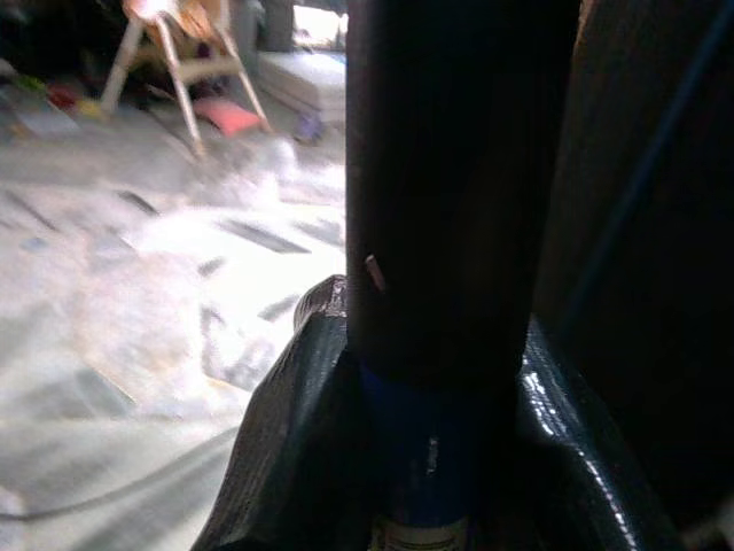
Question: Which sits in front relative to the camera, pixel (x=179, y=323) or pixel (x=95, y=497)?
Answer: pixel (x=95, y=497)

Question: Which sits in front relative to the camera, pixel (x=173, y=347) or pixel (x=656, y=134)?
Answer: pixel (x=656, y=134)

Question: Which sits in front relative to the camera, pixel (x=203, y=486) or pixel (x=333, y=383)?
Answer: pixel (x=333, y=383)

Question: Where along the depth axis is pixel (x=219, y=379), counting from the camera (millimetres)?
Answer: around 1073 mm

